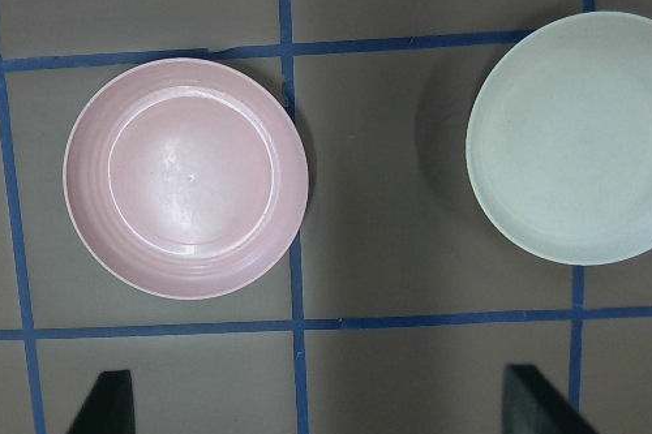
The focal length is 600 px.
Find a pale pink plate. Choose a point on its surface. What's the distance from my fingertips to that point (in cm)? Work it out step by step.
Where the fingertips would meet: pixel (313, 380), depth ~ 16.0 cm
Pale pink plate: pixel (187, 162), depth ~ 51.7 cm
Forward = object depth - fingertip depth = 51.7 - 16.0 = 35.7 cm
Right of the fingertips ~ -8.1 cm
Down from the fingertips ~ -5.9 cm
Straight-line distance = sqrt(forward**2 + right**2 + down**2) = sqrt(35.7**2 + (-8.1)**2 + (-5.9)**2) = 37.1 cm
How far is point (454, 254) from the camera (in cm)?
52.3
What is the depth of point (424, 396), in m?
0.546
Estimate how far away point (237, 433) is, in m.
0.559
